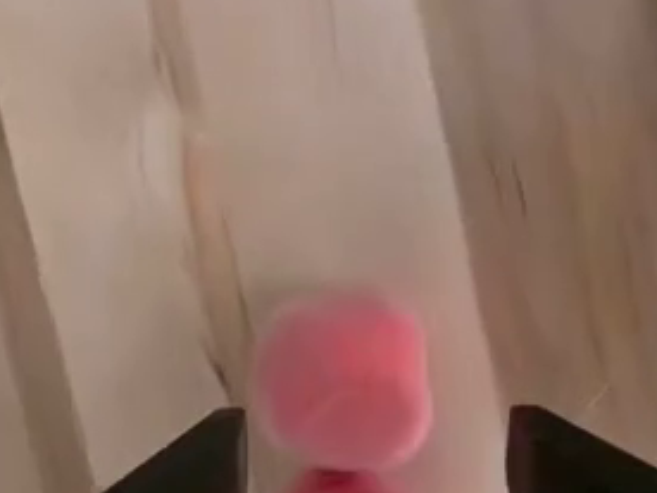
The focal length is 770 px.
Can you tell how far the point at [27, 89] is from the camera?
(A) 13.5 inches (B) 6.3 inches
B
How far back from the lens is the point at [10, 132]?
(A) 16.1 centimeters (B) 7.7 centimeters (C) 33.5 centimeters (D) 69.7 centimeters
A
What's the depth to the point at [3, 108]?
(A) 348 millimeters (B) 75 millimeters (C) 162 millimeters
C
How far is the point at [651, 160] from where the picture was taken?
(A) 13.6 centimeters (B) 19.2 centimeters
A
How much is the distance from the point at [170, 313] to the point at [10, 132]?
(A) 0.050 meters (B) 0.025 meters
A
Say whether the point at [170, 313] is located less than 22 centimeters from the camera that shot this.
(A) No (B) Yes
B
